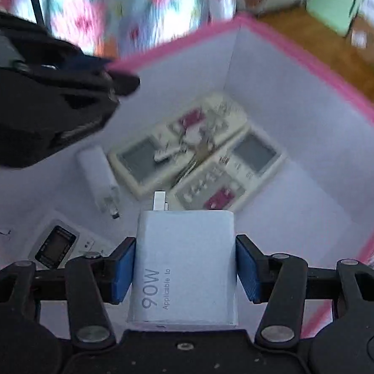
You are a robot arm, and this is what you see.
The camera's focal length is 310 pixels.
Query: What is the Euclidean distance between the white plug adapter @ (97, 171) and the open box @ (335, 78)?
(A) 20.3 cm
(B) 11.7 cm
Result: A
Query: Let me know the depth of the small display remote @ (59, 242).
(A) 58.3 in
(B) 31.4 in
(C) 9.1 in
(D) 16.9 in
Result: C
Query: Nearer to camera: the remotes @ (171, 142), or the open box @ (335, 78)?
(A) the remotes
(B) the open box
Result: B
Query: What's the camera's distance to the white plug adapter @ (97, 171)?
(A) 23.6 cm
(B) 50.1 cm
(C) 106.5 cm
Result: A
